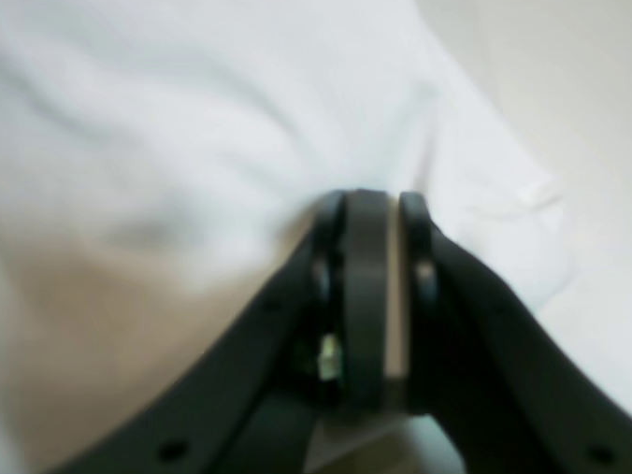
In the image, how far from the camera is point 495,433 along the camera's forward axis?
0.221 feet

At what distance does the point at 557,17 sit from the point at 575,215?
0.057m

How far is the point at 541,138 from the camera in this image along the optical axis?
0.139m

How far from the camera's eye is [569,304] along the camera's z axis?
0.133m

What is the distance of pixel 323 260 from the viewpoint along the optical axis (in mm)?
95

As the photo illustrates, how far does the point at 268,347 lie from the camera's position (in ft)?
0.249

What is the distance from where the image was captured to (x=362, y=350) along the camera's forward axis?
89 millimetres

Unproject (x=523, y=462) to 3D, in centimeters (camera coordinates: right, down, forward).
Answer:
(2.6, 2.8, 5.9)

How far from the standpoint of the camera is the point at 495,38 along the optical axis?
14.5cm

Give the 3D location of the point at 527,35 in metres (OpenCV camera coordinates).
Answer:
(0.061, -0.058, 0.144)

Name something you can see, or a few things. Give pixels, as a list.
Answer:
- T-shirt (112, 122)

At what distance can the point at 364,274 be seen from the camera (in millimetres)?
91

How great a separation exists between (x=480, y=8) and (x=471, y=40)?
0.033 feet
